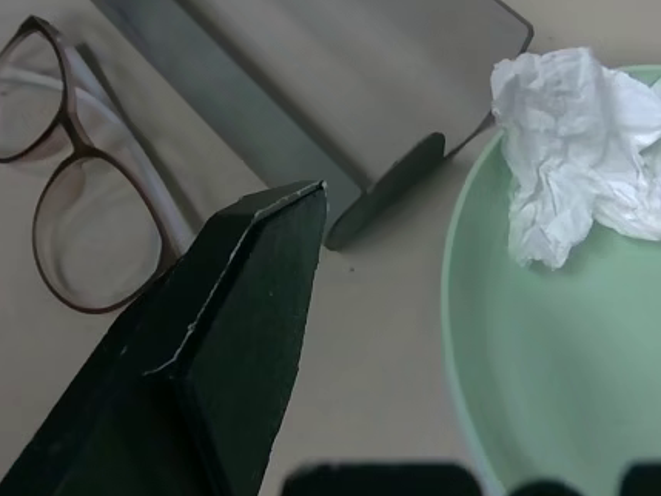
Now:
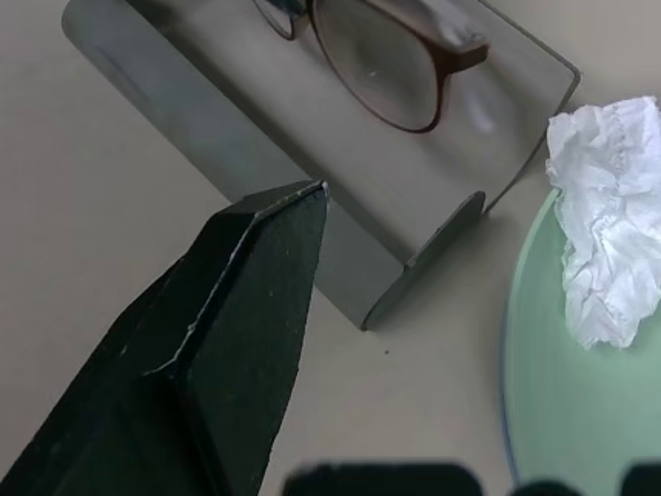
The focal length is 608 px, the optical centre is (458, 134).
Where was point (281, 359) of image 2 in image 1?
on the gripper
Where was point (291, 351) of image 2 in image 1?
on the gripper
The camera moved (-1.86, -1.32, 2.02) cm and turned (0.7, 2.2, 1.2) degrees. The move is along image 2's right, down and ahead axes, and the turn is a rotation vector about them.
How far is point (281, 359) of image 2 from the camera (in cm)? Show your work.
Match in image 1: it moves with the camera, so can't triangulate
Depth ≈ 7.6 cm
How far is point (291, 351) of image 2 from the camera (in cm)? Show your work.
Match in image 1: it moves with the camera, so can't triangulate
Depth ≈ 8.0 cm
